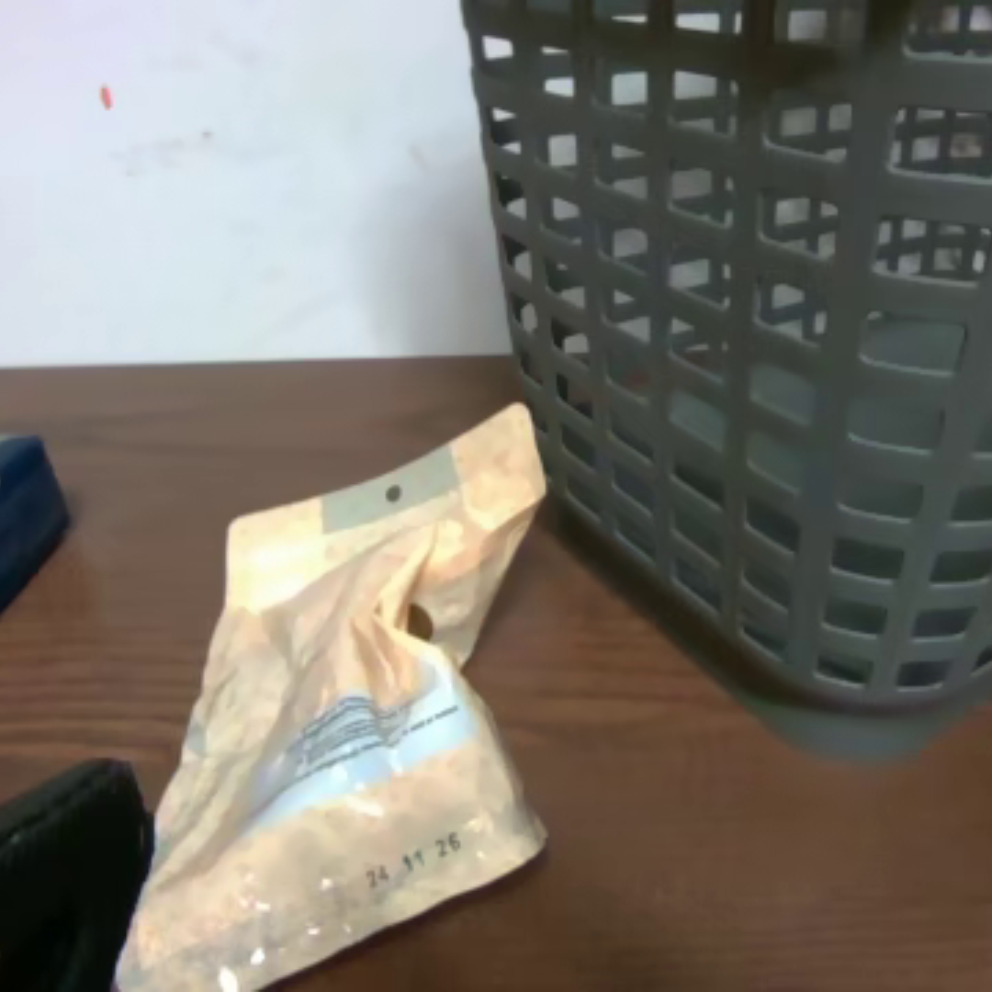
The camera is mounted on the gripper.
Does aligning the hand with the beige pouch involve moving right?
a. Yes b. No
b.
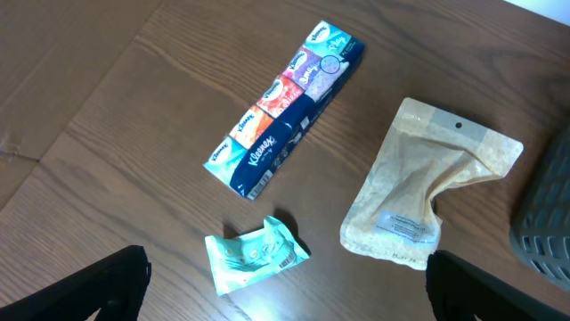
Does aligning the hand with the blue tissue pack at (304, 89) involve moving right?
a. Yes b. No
a.
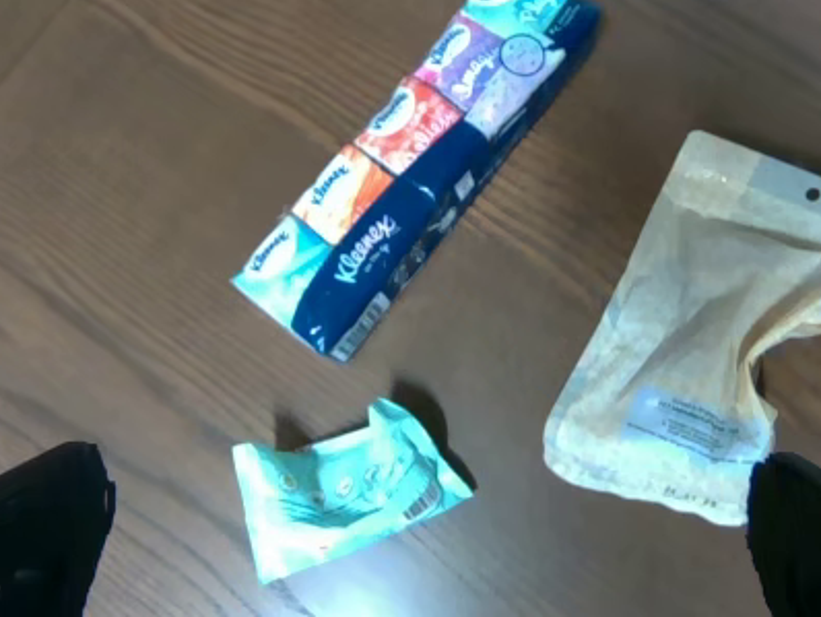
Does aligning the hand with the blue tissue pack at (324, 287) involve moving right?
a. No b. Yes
a.
